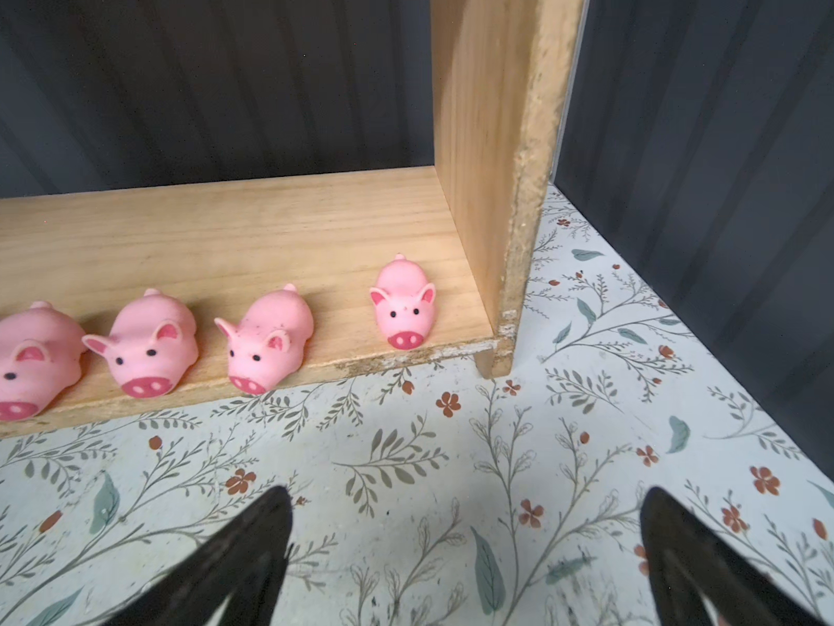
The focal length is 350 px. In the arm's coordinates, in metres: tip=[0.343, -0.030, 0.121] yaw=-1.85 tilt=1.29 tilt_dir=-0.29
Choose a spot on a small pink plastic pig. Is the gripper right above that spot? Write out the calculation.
Small pink plastic pig: at (150, 346)
Spot straight below the gripper: (455, 596)
Error right in the picture ≈ -0.137 m
Error up in the picture ≈ 0.069 m
Picture right, in the arm's axes = (cos(yaw), sin(yaw)) = (cos(-1.85), sin(-1.85)) = (-0.276, -0.961)
Picture up, in the arm's axes = (-sin(yaw), cos(yaw)) = (0.961, -0.276)
Move = error right · picture right + error up · picture up = -0.137 · (-0.276, -0.961) + 0.069 · (0.961, -0.276) = (0.104, 0.113) m
Target = tip + move = (0.343, -0.030) + (0.104, 0.113) = (0.447, 0.083) m
Length of the move = √(0.104² + 0.113²) = 0.154 m
Lined up (within 0.02 m)? 0.154 ≥ 0.02, so no
